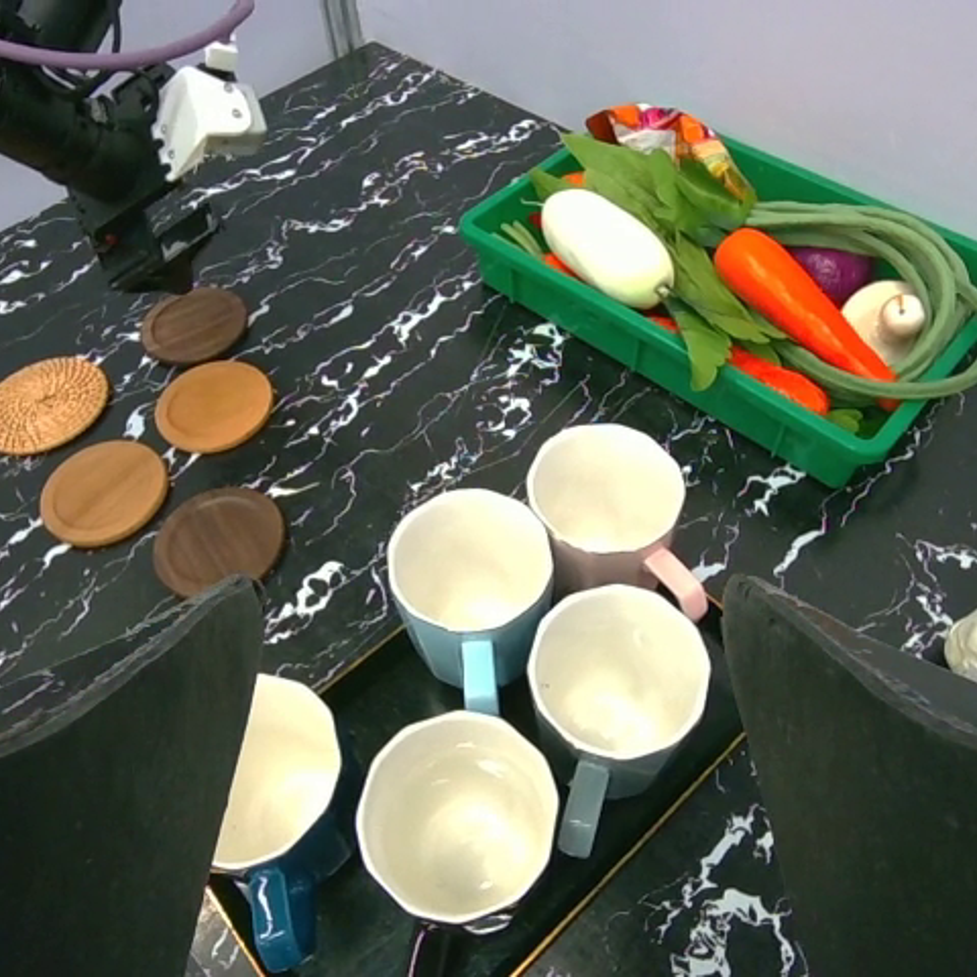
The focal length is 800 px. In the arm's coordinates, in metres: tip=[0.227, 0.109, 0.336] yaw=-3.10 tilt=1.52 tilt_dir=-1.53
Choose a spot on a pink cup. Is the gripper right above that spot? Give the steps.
Pink cup: at (607, 489)
Spot straight below the gripper: (518, 870)
Offset right in the image ≈ 0.053 m
Offset up in the image ≈ 0.197 m
Image right, in the arm's axes = (cos(yaw), sin(yaw)) = (cos(-3.10), sin(-3.10)) = (-0.999, -0.042)
Image up, in the arm's axes = (-sin(yaw), cos(yaw)) = (0.042, -0.999)
Move = offset right × image right + offset up × image up = 0.053 × (-0.999, -0.042) + 0.197 × (0.042, -0.999) = (-0.045, -0.199) m
New position = tip + move = (0.227, 0.109) + (-0.045, -0.199) = (0.182, -0.090) m
Length of the move = √((-0.045)² + (-0.199)²) = 0.204 m
Lined up (within 0.02 m)? 0.204 ≥ 0.02, so no
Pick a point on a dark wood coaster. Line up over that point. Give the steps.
Dark wood coaster: at (226, 530)
Spot straight below the gripper: (518, 870)
Offset right in the image ≈ -0.197 m
Offset up in the image ≈ 0.240 m
Image right, in the arm's axes = (cos(yaw), sin(yaw)) = (cos(-3.10), sin(-3.10)) = (-0.999, -0.042)
Image up, in the arm's axes = (-sin(yaw), cos(yaw)) = (0.042, -0.999)
Move = offset right × image right + offset up × image up = -0.197 × (-0.999, -0.042) + 0.240 × (0.042, -0.999) = (0.207, -0.231) m
New position = tip + move = (0.227, 0.109) + (0.207, -0.231) = (0.434, -0.122) m
Length of the move = √(0.207² + (-0.231)²) = 0.310 m
Lined up to begin with (within 0.02 m)? 0.310 ≥ 0.02, so no
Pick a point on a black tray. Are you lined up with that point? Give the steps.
Black tray: at (385, 693)
Spot straight below the gripper: (518, 870)
Offset right in the image ≈ -0.078 m
Offset up in the image ≈ 0.120 m
Image right, in the arm's axes = (cos(yaw), sin(yaw)) = (cos(-3.10), sin(-3.10)) = (-0.999, -0.042)
Image up, in the arm's axes = (-sin(yaw), cos(yaw)) = (0.042, -0.999)
Move = offset right × image right + offset up × image up = -0.078 × (-0.999, -0.042) + 0.120 × (0.042, -0.999) = (0.083, -0.117) m
New position = tip + move = (0.227, 0.109) + (0.083, -0.117) = (0.310, -0.008) m
Length of the move = √(0.083² + (-0.117)²) = 0.143 m
Lined up (within 0.02 m)? 0.143 ≥ 0.02, so no
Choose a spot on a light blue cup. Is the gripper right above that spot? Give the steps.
Light blue cup: at (471, 564)
Spot straight below the gripper: (518, 870)
Offset right in the image ≈ -0.023 m
Offset up in the image ≈ 0.154 m
Image right, in the arm's axes = (cos(yaw), sin(yaw)) = (cos(-3.10), sin(-3.10)) = (-0.999, -0.042)
Image up, in the arm's axes = (-sin(yaw), cos(yaw)) = (0.042, -0.999)
Move = offset right × image right + offset up × image up = -0.023 × (-0.999, -0.042) + 0.154 × (0.042, -0.999) = (0.029, -0.153) m
New position = tip + move = (0.227, 0.109) + (0.029, -0.153) = (0.256, -0.044) m
Length of the move = √(0.029² + (-0.153)²) = 0.156 m
Lined up (within 0.02 m)? 0.156 ≥ 0.02, so no
